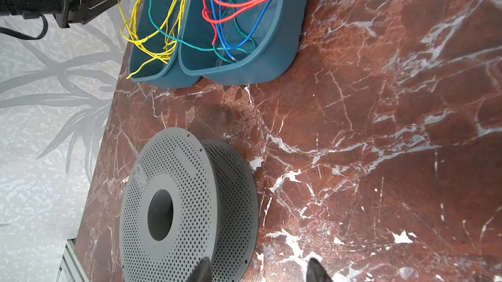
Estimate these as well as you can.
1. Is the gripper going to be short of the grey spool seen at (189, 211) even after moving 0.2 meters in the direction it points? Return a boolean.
False
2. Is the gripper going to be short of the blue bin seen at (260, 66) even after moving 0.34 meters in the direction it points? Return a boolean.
False
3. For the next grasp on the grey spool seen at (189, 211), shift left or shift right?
Left
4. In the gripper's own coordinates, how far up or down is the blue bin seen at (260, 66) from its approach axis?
Up 0.056 meters
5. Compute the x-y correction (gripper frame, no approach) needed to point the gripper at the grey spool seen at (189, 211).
Left 0.066 meters, down 0.068 meters
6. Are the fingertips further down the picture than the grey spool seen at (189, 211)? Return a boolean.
True
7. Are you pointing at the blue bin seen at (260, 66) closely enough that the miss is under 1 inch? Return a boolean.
False
